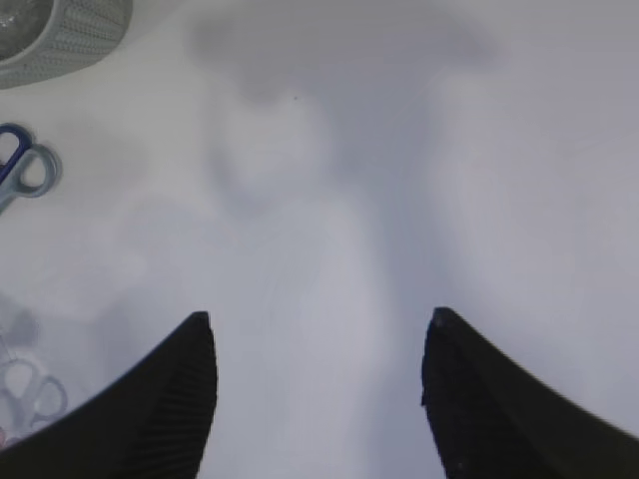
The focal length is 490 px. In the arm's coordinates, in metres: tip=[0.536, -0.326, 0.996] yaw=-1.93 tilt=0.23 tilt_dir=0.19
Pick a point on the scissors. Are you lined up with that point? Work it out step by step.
Scissors: at (27, 152)
Where the gripper would land: (348, 192)
Offset right in the picture: about -0.207 m
Offset up in the picture: about 0.023 m
Picture right, in the arm's axes = (cos(yaw), sin(yaw)) = (cos(-1.93), sin(-1.93)) = (-0.352, -0.936)
Picture up, in the arm's axes = (-sin(yaw), cos(yaw)) = (0.936, -0.352)
Move = offset right * picture right + offset up * picture up = -0.207 * (-0.352, -0.936) + 0.023 * (0.936, -0.352) = (0.094, 0.186) m
Target = tip + move = (0.536, -0.326) + (0.094, 0.186) = (0.630, -0.140) m
Distance to move = sqrt(0.094^2 + 0.186^2) = 0.208 m
Lined up (within 0.02 m)? 0.208 >= 0.02, so no
